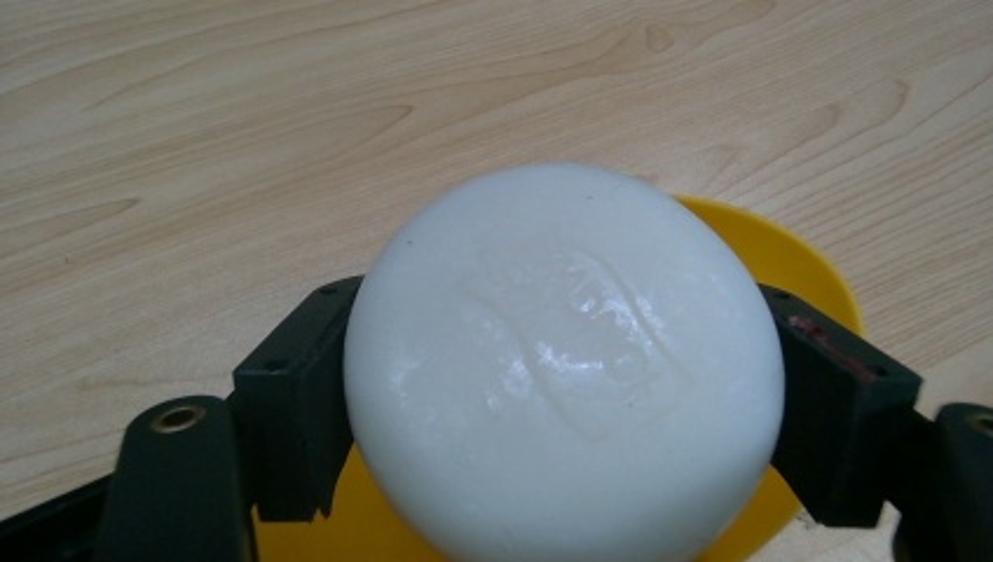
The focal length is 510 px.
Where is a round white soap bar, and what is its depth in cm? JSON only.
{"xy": [563, 364], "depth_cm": 6.5}
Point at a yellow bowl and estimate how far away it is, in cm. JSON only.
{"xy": [790, 263], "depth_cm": 11.0}
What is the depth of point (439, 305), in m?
0.070
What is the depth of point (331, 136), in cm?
18.2
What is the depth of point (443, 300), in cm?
7.0
